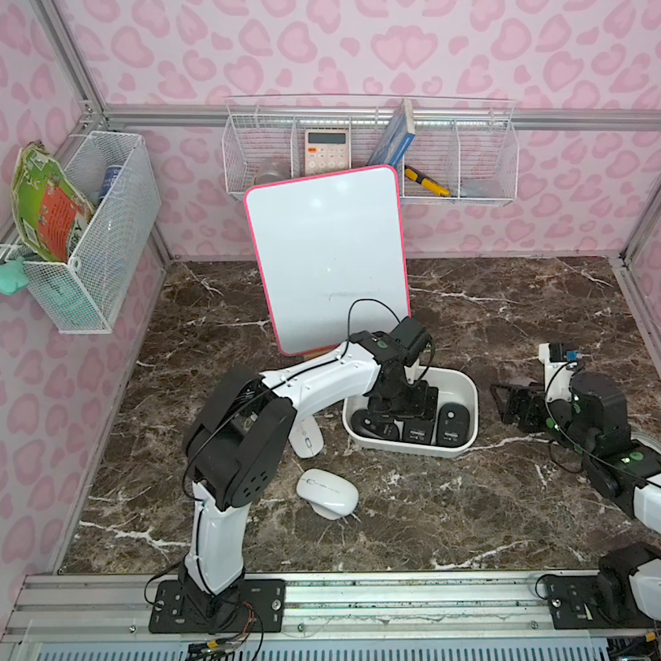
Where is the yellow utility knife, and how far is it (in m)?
(429, 184), 1.001 m
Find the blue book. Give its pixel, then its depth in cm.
(396, 140), 89.2 cm
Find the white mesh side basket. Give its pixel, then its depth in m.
(87, 294), 0.747 m
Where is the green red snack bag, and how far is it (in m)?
(50, 209), 0.756 m
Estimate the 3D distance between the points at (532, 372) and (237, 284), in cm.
71.4
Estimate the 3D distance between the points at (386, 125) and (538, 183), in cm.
38.9
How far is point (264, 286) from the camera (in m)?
0.919
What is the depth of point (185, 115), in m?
0.943
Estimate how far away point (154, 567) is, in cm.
79.0
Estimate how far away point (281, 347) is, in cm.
97.6
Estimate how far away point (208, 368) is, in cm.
103.5
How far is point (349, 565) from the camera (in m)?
0.790
